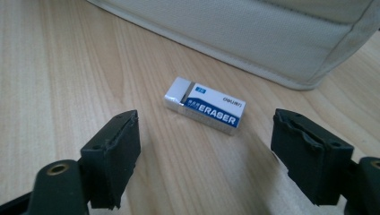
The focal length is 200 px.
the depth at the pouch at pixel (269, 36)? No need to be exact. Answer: about 10 centimeters
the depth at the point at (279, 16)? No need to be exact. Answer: about 9 centimeters
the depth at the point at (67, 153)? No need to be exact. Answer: about 10 centimeters
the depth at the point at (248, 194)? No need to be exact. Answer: about 9 centimeters
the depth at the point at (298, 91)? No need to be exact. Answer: about 13 centimeters
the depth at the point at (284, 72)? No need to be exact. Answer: about 12 centimeters
